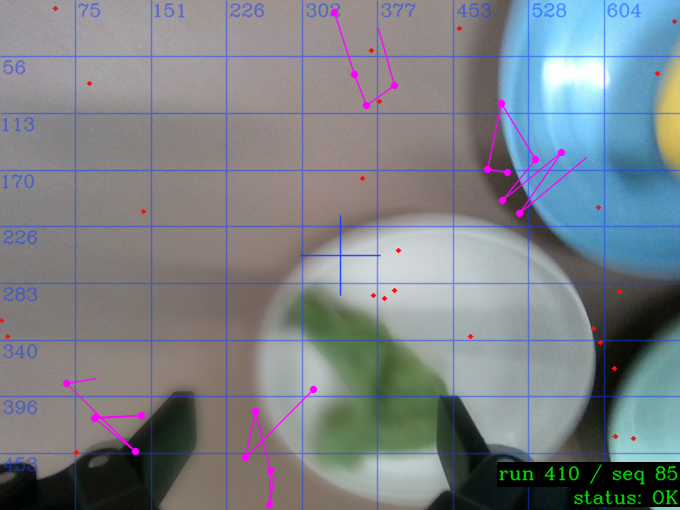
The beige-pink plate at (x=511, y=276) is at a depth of 23.7 cm.
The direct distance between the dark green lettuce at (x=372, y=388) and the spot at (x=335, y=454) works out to 5.8 cm.
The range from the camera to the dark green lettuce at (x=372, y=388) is 25.1 cm.
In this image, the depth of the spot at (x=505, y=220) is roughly 23.7 cm.
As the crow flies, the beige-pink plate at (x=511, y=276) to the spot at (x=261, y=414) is 19.1 cm.
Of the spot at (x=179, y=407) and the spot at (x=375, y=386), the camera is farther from the spot at (x=375, y=386).
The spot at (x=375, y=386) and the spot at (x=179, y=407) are 14.0 cm apart.
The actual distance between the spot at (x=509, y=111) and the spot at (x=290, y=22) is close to 11.6 cm.
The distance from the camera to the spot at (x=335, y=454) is 26.9 cm.
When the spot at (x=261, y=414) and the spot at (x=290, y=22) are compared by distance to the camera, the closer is the spot at (x=290, y=22).
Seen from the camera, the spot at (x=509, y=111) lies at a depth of 19.5 cm.
